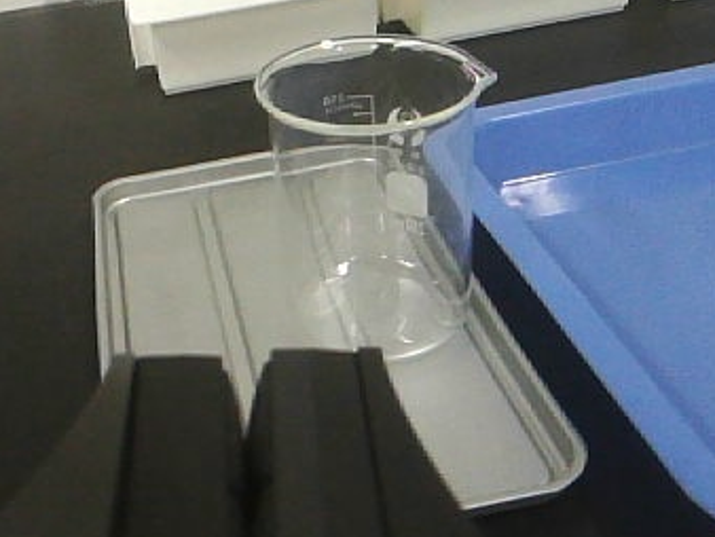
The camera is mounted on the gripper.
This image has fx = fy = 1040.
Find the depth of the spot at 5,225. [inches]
about 18.9 in

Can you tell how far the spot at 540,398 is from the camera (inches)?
about 13.8 in

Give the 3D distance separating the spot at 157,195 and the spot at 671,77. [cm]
about 24.4 cm

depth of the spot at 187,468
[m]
about 0.094 m

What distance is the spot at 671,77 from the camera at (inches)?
about 19.3 in

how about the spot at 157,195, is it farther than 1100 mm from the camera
no

